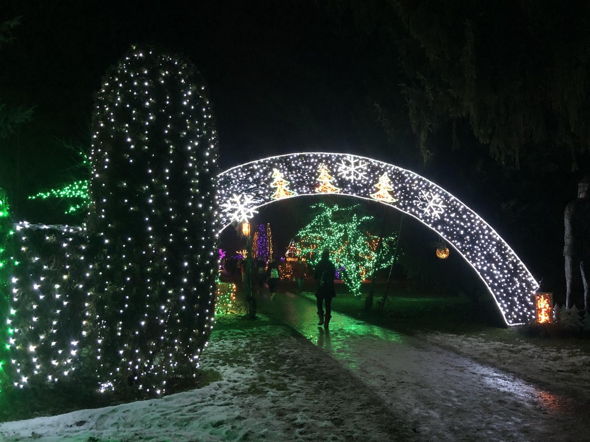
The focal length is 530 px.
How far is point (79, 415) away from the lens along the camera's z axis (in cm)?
535

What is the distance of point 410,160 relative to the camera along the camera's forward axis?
15219mm

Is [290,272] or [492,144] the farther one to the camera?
[290,272]

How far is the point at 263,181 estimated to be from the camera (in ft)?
37.1

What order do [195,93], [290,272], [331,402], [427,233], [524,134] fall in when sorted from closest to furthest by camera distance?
1. [331,402]
2. [195,93]
3. [524,134]
4. [427,233]
5. [290,272]

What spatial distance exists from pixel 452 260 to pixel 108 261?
1264 cm

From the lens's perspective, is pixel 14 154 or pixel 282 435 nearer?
pixel 282 435

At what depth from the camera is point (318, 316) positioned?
13148 millimetres

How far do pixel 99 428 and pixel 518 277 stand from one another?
9216 mm

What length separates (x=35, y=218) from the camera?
19.4 meters

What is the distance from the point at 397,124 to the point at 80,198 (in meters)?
11.2

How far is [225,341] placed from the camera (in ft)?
33.4

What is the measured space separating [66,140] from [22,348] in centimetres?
1536

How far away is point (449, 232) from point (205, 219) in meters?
6.54

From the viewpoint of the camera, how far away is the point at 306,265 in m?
35.9

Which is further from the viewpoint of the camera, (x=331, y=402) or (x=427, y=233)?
(x=427, y=233)

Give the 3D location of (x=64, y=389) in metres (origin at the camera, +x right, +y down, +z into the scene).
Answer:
(-2.60, 1.91, 5.96)

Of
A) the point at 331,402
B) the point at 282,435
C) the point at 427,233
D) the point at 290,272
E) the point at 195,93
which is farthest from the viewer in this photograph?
the point at 290,272

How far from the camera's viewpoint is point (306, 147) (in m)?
19.7

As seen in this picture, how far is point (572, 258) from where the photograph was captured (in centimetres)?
1095

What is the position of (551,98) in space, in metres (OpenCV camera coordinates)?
(5.76, -2.75, 11.85)

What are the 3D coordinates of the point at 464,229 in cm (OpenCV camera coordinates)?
(374, 18, 1165)

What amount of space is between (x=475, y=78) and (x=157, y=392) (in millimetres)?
9625
